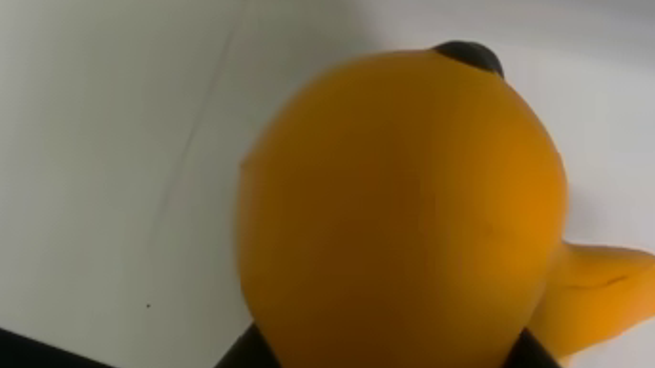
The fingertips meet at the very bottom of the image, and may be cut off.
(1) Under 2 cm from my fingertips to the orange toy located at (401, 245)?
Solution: No
